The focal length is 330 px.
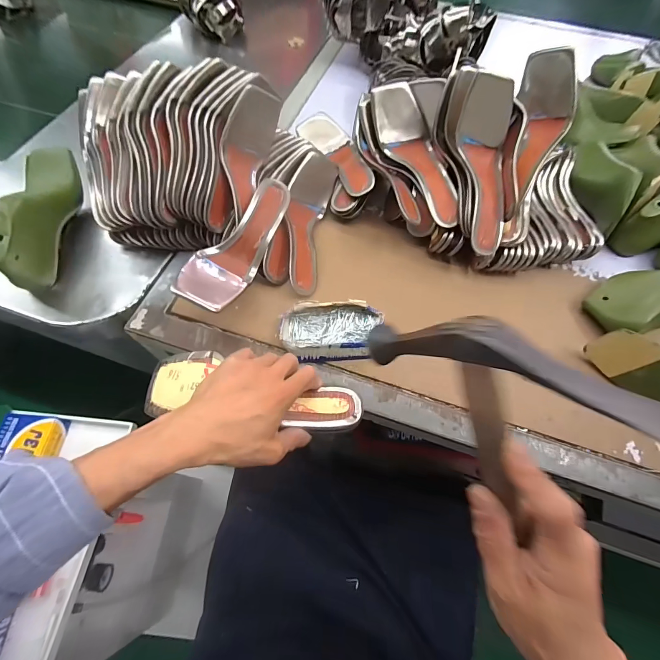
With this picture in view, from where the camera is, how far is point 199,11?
30.29 inches

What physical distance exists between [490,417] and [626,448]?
1.116 feet

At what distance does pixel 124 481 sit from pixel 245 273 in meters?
0.29

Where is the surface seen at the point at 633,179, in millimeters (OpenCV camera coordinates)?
(458, -227, 501)

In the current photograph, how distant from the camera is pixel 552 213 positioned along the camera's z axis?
51.8cm

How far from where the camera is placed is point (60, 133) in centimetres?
66.4

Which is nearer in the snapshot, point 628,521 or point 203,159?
point 203,159

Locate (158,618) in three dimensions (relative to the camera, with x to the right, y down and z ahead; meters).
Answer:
(-0.371, 0.623, 0.717)

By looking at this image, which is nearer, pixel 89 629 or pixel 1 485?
pixel 1 485

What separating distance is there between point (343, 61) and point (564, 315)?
73.5 cm

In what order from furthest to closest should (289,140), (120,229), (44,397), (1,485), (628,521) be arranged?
(44,397) → (628,521) → (289,140) → (120,229) → (1,485)

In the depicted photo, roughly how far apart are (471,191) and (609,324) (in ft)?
0.83

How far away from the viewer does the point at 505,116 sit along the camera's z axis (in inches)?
17.87

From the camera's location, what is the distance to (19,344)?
4.041ft

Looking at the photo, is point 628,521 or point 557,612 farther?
point 628,521

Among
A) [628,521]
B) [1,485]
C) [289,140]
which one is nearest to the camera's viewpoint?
[1,485]

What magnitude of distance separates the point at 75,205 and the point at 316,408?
50.2cm

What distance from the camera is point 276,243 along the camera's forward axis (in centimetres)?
48.2

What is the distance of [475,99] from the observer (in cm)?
44.4

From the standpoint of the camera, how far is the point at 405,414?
1.334ft

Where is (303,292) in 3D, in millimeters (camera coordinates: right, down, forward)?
(-38, -53, 472)

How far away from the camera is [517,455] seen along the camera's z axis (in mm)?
188

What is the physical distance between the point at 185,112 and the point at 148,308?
27.5 centimetres
